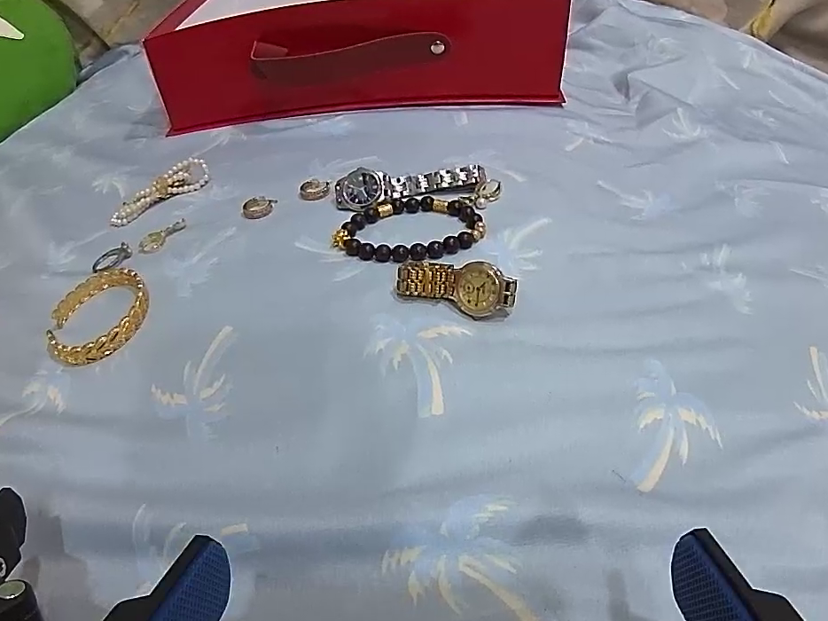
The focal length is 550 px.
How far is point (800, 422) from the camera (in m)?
0.191
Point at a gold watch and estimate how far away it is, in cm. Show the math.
Position in the image: (475, 286)
Edge pixels: (395, 290), (516, 290)
Size in the image = 516 - 395 = 121 px
Physical size: about 5.1 cm
Distance = focal length * physical size / size in the image = 550 * 5.1 / 121 = 23.2 cm
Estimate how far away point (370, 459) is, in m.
0.181
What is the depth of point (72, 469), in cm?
17.4
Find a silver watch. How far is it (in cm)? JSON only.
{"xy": [362, 186], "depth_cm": 28.0}
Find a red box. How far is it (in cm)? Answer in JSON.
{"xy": [411, 19], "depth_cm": 32.3}
